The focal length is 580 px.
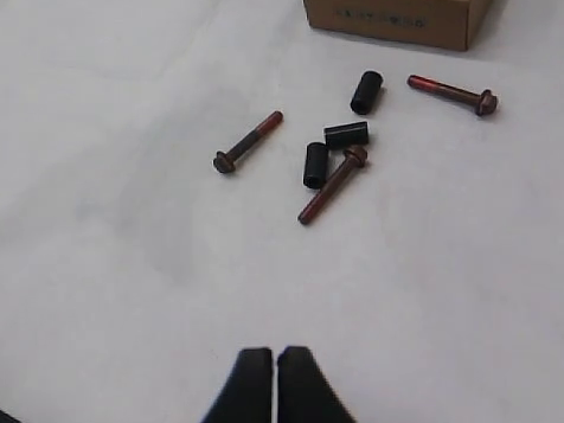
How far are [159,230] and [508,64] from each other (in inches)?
12.37

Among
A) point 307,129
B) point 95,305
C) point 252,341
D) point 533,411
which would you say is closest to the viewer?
point 533,411

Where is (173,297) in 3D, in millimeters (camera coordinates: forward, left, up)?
(431, 81, -64)

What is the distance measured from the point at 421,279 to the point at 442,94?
0.539 ft

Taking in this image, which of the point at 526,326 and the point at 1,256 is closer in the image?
the point at 526,326

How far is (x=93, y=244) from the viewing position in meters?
0.476

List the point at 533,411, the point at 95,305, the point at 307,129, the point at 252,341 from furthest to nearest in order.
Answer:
the point at 307,129
the point at 95,305
the point at 252,341
the point at 533,411

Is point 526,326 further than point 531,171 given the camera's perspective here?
No

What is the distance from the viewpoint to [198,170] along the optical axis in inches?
19.46

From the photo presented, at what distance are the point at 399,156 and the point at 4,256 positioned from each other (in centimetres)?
33.8

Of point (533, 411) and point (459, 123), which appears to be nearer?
point (533, 411)

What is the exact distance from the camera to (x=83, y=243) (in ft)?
1.573

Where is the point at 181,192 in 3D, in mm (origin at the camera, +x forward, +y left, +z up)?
(485, 84, 16)

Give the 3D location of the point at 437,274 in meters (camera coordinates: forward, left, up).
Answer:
(0.396, -0.105, -0.042)

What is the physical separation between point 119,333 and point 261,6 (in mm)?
356

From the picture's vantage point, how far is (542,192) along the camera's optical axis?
412 millimetres

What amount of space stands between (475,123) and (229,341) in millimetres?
251

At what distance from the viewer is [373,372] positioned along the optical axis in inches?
14.54

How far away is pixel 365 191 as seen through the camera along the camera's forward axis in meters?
0.445

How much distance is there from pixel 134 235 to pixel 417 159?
233 millimetres

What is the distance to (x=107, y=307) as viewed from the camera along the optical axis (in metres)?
0.440

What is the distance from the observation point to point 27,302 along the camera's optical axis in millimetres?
459

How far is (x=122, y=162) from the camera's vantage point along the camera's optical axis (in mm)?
519
